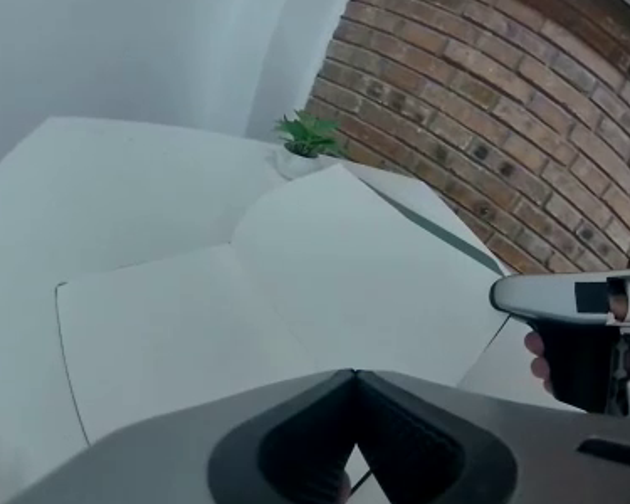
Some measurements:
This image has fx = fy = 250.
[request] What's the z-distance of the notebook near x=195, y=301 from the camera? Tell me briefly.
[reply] Relative to the camera, the notebook near x=195, y=301 sits at a depth of 18.0 centimeters.
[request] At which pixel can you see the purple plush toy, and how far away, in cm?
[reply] No purple plush toy in view, so I can't say.
